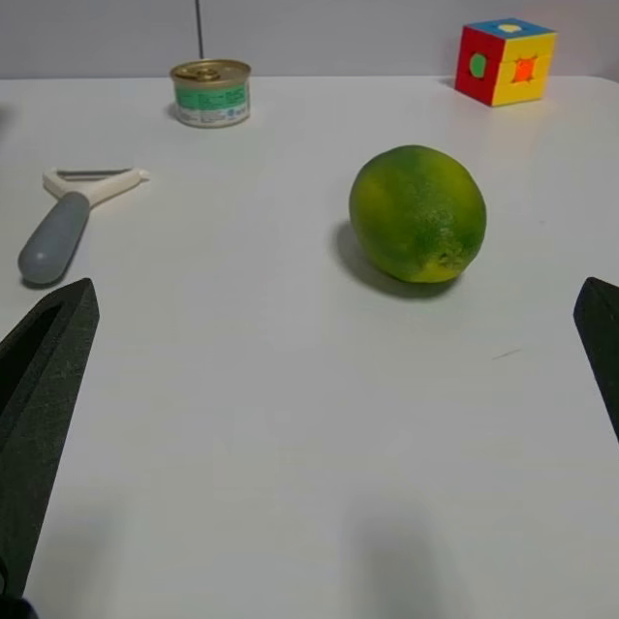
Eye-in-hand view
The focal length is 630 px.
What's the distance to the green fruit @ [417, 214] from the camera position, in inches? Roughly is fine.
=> Approx. 12 in.
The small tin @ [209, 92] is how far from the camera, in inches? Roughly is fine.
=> Approx. 19 in.
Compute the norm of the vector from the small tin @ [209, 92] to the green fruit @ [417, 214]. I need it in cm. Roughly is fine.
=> Approx. 27 cm.
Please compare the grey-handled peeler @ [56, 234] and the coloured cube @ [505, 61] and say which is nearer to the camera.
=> The grey-handled peeler.
